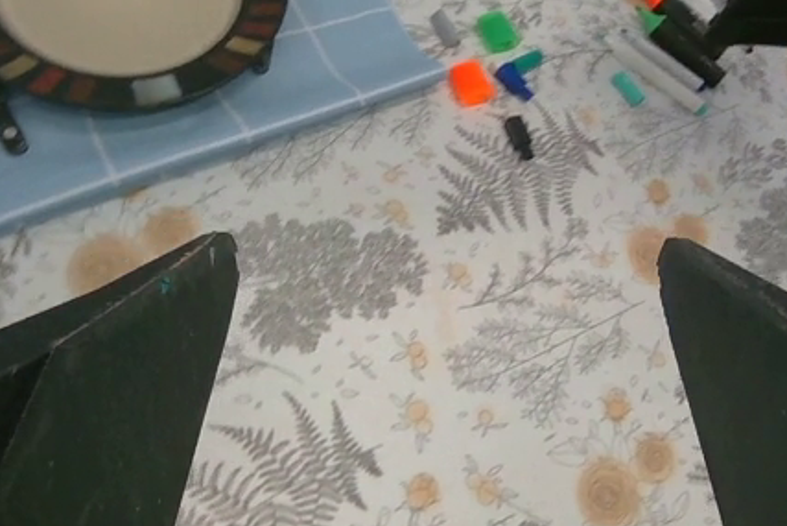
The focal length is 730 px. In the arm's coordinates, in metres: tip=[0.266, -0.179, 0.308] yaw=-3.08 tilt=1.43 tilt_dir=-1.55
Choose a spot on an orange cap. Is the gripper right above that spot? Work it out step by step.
Orange cap: pixel (470, 80)
Where the gripper would land: (283, 469)
Error right in the image ≈ 0.102 m
Error up in the image ≈ 0.275 m
Image right, in the arm's axes = (cos(yaw), sin(yaw)) = (cos(-3.08), sin(-3.08)) = (-0.998, -0.062)
Image up, in the arm's axes = (-sin(yaw), cos(yaw)) = (0.062, -0.998)
Move = error right · image right + error up · image up = 0.102 · (-0.998, -0.062) + 0.275 · (0.062, -0.998) = (-0.085, -0.281) m
Target = tip + move = (0.266, -0.179) + (-0.085, -0.281) = (0.181, -0.460) m
Length of the move = √((-0.085)² + (-0.281)²) = 0.294 m
Lined up (within 0.02 m)? 0.294 ≥ 0.02, so no
